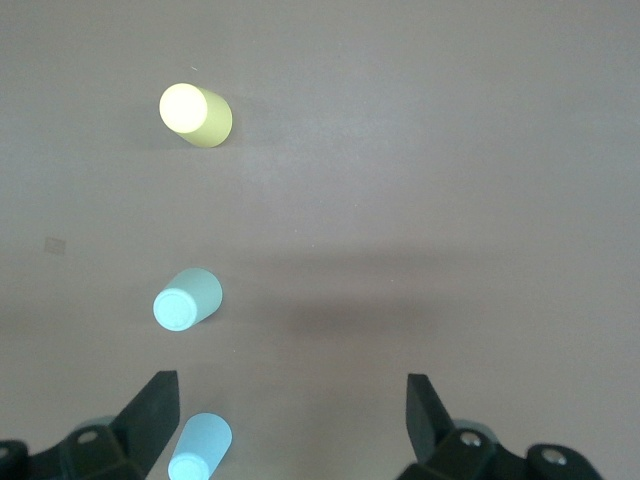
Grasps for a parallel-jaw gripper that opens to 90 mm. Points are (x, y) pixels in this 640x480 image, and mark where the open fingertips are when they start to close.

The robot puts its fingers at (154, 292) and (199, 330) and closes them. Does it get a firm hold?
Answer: Yes

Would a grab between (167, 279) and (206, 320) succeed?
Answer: Yes

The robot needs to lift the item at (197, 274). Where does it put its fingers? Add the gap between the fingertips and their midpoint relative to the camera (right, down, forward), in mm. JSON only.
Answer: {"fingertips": [[166, 275], [207, 324]], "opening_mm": 85, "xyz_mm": [-180, 78, 512]}

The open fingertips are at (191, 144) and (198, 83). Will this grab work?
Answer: Yes

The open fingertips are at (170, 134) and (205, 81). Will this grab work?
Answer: Yes

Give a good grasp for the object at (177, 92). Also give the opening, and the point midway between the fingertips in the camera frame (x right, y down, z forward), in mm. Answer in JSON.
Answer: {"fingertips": [[181, 145], [209, 83]], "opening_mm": 82, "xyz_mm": [-156, -156, 473]}

